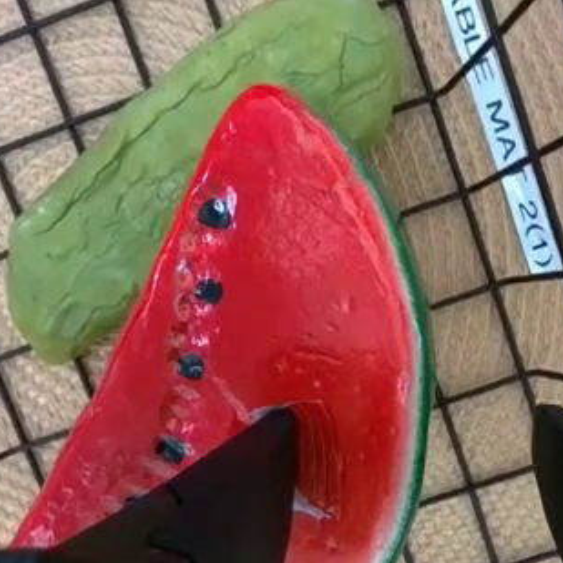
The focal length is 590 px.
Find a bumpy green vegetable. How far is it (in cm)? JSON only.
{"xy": [310, 44], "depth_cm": 12.7}
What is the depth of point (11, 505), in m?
0.187
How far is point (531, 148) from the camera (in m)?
0.166
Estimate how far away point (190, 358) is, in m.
0.107
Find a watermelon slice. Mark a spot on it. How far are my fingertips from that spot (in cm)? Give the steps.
Where the fingertips would meet: at (413, 435), depth ≈ 11.0 cm
Watermelon slice: at (277, 323), depth ≈ 10.4 cm
Forward = object depth − fingertip depth = 10.4 − 11.0 = -0.6 cm
Right of the fingertips ≈ -2.4 cm
Down from the fingertips ≈ -2.1 cm
Distance = √(forward² + right² + down²) = √((-0.6)² + (-2.4)² + (-2.1)²) = 3.2 cm
